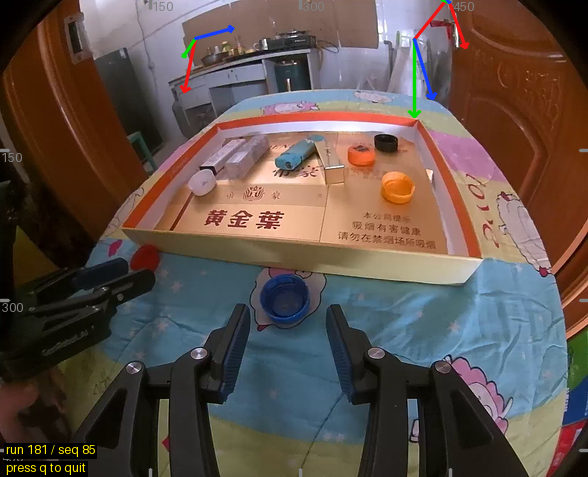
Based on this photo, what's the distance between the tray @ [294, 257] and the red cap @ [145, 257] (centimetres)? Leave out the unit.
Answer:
14.0
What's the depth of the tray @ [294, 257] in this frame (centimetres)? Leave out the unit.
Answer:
14.3
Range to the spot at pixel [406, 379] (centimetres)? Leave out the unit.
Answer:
6.4
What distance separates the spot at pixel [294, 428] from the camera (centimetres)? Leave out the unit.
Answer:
9.4
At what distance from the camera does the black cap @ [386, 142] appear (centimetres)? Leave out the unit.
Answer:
23.5
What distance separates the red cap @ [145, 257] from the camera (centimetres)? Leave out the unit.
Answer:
17.9
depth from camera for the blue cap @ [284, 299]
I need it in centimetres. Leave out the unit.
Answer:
13.9
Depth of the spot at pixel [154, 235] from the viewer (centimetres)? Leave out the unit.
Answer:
16.7
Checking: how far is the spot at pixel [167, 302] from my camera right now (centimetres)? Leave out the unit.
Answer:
15.7
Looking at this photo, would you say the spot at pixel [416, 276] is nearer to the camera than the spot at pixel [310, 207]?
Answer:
Yes
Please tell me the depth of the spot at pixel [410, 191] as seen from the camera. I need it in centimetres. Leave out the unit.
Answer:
17.1
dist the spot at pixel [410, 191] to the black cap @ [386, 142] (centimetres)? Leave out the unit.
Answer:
10.5
